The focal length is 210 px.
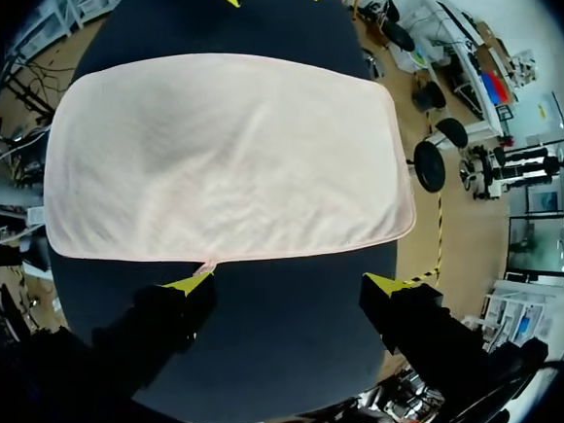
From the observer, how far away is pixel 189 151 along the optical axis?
26.1cm

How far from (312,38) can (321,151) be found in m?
0.28

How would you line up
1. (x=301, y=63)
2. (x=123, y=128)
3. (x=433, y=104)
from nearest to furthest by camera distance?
(x=123, y=128) → (x=301, y=63) → (x=433, y=104)

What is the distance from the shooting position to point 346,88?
0.33 m

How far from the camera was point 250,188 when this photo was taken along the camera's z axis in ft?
0.93

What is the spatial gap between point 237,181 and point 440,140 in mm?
1852

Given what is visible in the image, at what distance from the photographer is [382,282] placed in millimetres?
87

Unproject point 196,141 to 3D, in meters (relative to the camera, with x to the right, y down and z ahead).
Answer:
(-0.123, -0.099, 0.264)

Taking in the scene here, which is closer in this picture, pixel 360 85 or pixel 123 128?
pixel 123 128

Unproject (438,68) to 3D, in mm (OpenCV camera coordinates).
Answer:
(1990, -1841, 1554)

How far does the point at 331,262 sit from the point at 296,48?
40.9 centimetres

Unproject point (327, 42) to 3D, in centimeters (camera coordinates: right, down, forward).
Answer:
(9.6, -37.5, 33.1)

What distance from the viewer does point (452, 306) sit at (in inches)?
58.58

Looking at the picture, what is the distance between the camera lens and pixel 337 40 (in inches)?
13.34

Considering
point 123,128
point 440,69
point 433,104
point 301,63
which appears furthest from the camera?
point 440,69

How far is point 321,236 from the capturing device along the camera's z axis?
304 mm

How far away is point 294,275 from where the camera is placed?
0.30m

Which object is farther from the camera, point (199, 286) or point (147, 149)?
point (147, 149)

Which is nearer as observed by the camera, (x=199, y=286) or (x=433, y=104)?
(x=199, y=286)

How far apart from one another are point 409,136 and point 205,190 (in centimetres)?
167.2

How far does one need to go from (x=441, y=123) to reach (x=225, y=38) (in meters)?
1.11

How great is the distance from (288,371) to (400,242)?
1.28 metres

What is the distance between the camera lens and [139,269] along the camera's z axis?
0.792 feet
